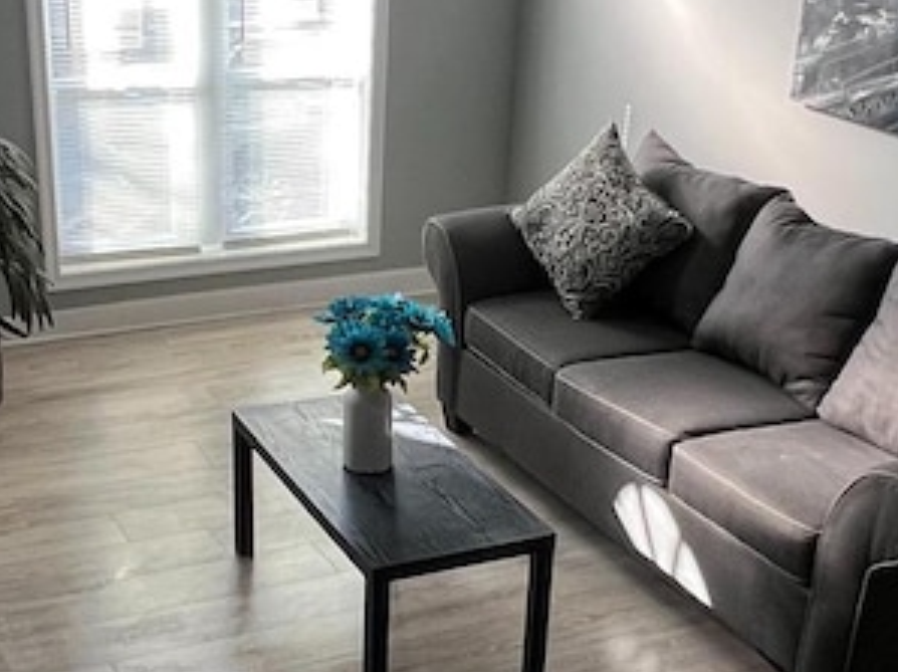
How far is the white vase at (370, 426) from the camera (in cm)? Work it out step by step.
Edges: (367, 385), (367, 478)
Real size ≈ 22.8 cm
Size in pixels = 478 - 385 = 93 px
Focal length ≈ 1570 px
Distance = focal length × real size / size in pixels = 1570 × 22.8 / 93 = 384.9 cm
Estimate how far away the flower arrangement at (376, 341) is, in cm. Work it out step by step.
Edges: (322, 341), (454, 341)
Real size ≈ 31.2 cm
Size in pixels = 454 - 322 = 132 px
Distance = focal length × real size / size in pixels = 1570 × 31.2 / 132 = 371.1 cm
